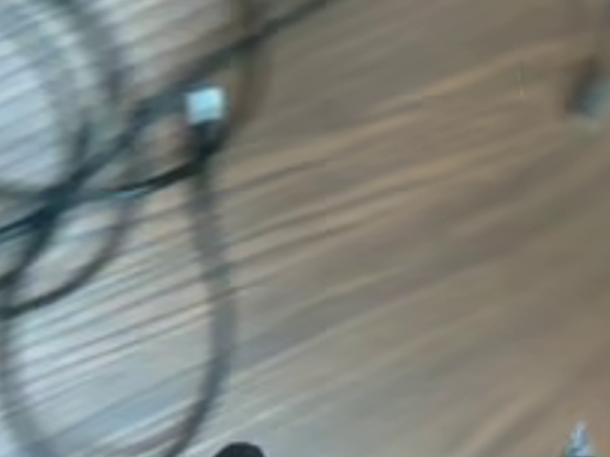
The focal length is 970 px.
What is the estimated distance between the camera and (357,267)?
441 mm

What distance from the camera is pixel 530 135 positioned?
472 mm

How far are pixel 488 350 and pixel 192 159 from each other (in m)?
0.174

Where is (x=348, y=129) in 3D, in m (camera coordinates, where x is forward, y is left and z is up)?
(0.434, -0.020, 0.044)

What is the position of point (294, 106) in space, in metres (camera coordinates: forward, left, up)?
(0.423, 0.003, 0.053)

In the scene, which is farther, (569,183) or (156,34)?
(569,183)

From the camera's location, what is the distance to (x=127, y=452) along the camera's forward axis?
0.409 m

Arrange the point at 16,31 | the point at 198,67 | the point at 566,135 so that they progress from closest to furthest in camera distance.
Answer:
the point at 16,31 → the point at 198,67 → the point at 566,135

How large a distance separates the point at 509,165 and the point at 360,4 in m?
0.110

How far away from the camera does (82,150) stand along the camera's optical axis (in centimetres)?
39.1

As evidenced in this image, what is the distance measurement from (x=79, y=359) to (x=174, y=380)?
40mm

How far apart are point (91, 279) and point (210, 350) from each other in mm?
59

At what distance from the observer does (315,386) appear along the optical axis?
1.439 ft

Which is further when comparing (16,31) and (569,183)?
(569,183)

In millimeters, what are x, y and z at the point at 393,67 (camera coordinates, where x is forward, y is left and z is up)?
(440, -41, 74)

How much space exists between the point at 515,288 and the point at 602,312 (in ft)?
0.190

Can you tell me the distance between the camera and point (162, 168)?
1.323ft

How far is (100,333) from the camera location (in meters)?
0.400

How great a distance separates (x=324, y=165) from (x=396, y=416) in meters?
0.122

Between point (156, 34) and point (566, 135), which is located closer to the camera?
point (156, 34)

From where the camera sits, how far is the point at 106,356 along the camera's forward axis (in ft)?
1.320

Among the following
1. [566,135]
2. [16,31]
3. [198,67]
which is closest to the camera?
[16,31]

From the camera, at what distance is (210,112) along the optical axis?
0.409 metres
